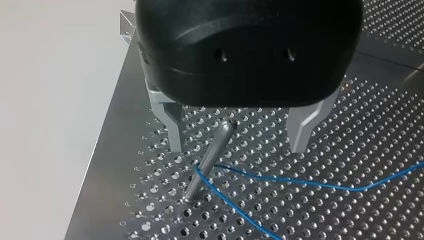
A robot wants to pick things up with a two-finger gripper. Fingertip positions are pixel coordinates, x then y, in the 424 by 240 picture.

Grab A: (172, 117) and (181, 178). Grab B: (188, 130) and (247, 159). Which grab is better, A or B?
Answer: B

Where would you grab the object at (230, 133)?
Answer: [[204, 121], [227, 171]]

